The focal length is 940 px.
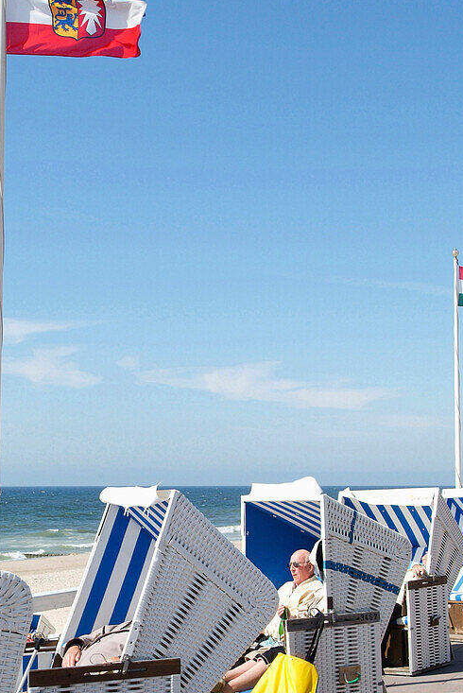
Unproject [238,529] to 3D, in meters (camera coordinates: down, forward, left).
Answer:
(10.69, 54.27, -0.41)

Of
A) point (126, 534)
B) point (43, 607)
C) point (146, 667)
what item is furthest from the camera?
point (43, 607)

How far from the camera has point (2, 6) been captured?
905 centimetres

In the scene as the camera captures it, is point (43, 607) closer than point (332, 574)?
No

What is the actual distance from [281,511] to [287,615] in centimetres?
171

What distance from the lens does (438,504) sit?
9.74 metres

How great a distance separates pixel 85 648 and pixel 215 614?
102 centimetres

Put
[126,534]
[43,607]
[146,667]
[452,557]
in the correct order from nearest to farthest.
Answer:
1. [146,667]
2. [126,534]
3. [43,607]
4. [452,557]

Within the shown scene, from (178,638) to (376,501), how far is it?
5497 millimetres

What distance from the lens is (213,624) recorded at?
515cm

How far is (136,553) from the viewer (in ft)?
21.9

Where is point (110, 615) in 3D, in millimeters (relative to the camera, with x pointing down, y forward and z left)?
(1877, 6493, 846)

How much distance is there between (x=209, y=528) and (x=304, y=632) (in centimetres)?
168

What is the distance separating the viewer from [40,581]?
28.1 meters

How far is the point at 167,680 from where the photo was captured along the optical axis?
183 inches

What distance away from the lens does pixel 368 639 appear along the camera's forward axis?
658 centimetres

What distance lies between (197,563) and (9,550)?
4405 centimetres

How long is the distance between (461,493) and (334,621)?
236 inches

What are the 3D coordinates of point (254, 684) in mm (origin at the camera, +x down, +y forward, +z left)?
(2446, 6663, -165)

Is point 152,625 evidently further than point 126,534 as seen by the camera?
No

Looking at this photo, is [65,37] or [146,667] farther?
[65,37]

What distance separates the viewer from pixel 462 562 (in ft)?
33.7

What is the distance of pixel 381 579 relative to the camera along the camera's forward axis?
6.89 metres
